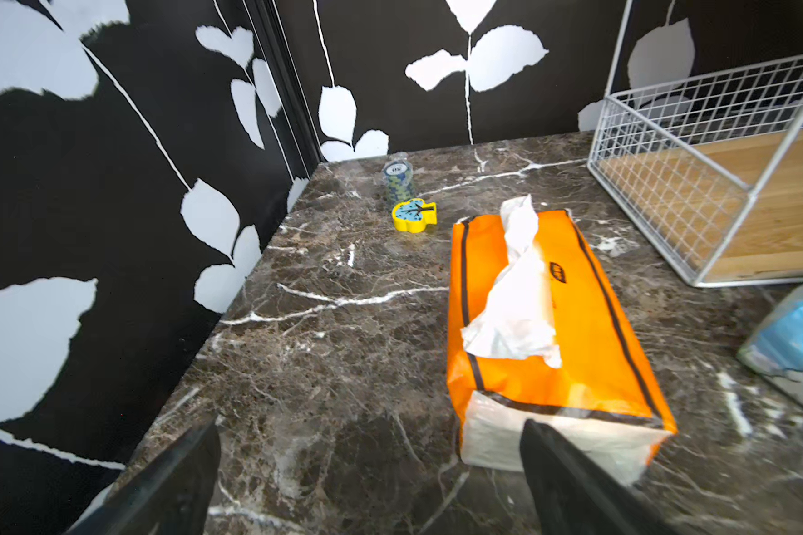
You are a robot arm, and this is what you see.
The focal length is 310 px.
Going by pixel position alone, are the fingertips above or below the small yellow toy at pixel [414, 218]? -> In the image, the fingertips are below the small yellow toy at pixel [414, 218].
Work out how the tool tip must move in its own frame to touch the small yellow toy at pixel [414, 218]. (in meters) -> Shift 0.050 metres to the right, 0.032 metres down and 0.291 metres forward.
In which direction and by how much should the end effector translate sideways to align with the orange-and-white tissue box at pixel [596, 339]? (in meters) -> It comes to 0.113 metres to the right.
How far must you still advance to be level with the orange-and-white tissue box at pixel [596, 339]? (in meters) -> The orange-and-white tissue box at pixel [596, 339]: 0.059 metres.
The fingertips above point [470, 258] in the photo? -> No.
